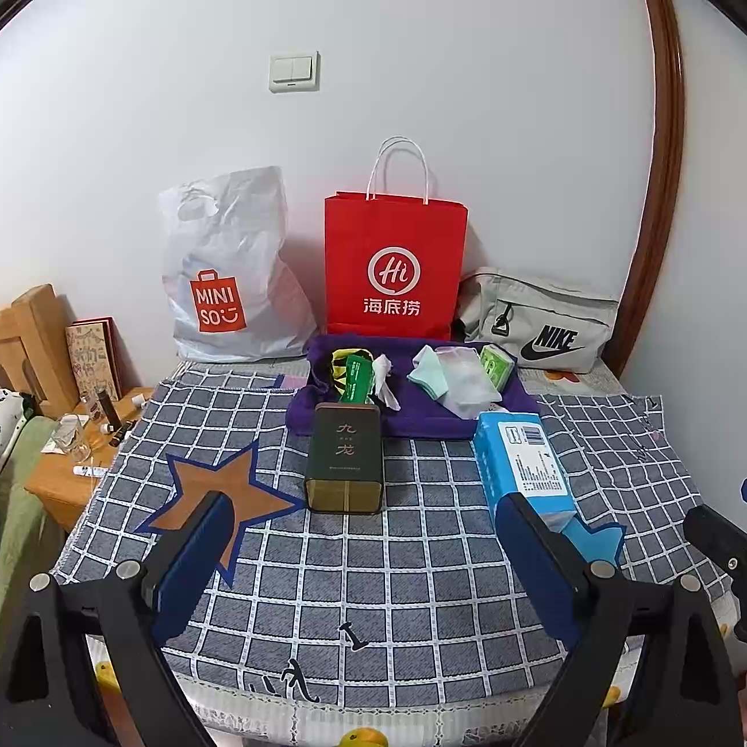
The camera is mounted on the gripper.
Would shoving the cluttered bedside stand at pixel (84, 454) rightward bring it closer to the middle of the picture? Yes.
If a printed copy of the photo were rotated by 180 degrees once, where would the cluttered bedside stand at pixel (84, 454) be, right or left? Right.
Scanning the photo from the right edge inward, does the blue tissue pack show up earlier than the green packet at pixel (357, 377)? Yes.
